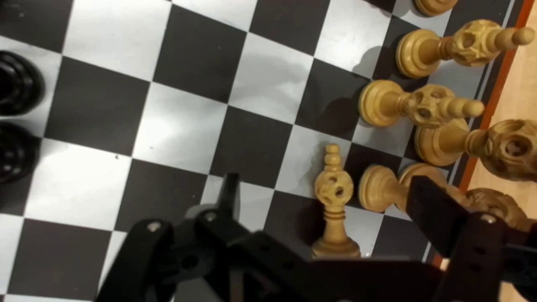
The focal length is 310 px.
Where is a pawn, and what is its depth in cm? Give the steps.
Pixel: (431, 106)
Opposite edges: (420, 126), (421, 87)
Span in the image = √((421 - 420)² + (126 - 87)²) = 39 px
True span ≈ 1.8 cm
Distance = focal length × true span / span in the image = 310 × 1.8 / 39 = 14.3 cm
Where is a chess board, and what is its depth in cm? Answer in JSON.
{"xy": [204, 88], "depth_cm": 16.0}
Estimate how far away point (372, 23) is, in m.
0.180
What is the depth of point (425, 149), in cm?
19.4
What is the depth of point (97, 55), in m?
0.145
